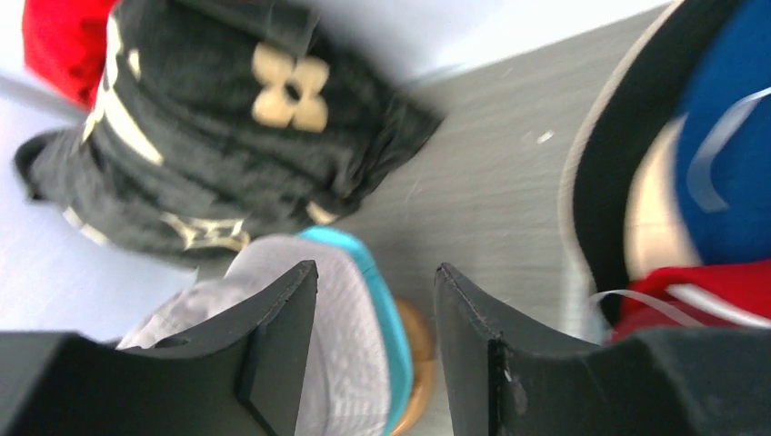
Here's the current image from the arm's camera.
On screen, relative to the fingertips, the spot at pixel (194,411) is lower.
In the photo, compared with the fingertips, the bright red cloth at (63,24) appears higher.
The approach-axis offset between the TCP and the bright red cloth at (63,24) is 12.5 inches.
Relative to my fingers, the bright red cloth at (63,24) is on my left.
